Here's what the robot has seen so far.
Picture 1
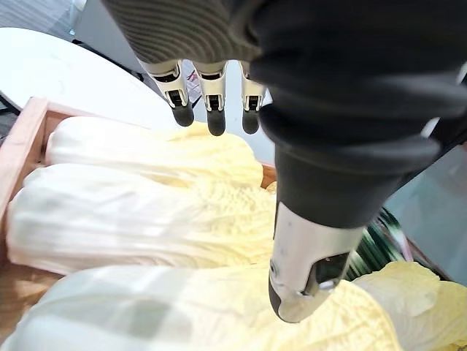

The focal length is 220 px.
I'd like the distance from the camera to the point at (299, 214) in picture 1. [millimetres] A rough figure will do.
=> 66
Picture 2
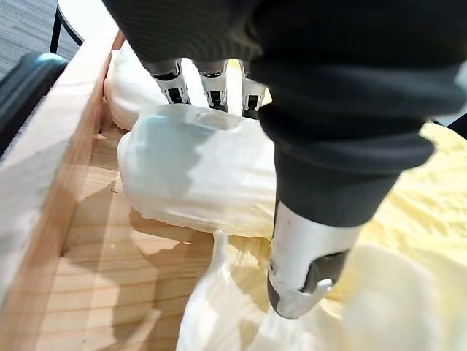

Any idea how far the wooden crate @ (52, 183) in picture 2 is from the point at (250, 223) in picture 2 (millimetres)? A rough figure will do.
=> 97
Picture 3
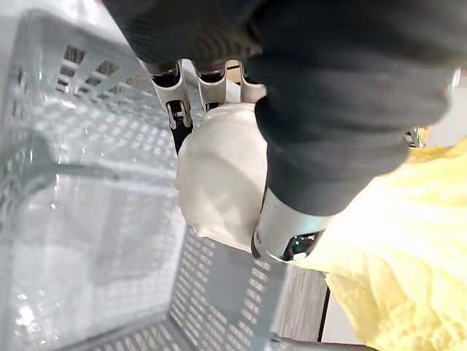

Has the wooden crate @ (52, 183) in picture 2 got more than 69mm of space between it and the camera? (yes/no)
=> yes
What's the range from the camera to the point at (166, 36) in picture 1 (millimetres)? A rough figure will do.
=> 72
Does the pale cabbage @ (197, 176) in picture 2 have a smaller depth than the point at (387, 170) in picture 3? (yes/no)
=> no
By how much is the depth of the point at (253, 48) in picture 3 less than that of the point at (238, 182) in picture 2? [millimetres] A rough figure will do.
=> 67
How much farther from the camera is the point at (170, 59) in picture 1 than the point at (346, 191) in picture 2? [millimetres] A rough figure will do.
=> 26
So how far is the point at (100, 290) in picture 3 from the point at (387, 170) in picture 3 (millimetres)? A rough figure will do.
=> 396
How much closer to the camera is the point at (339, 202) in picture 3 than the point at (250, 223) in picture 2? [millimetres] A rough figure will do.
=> 63
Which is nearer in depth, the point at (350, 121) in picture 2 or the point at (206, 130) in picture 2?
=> point at (350, 121) in picture 2
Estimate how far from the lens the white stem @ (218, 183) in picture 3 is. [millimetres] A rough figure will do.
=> 125
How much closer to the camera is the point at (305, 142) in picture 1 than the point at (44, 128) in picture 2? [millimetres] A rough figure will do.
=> 48
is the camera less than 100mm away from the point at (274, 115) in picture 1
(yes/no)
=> yes
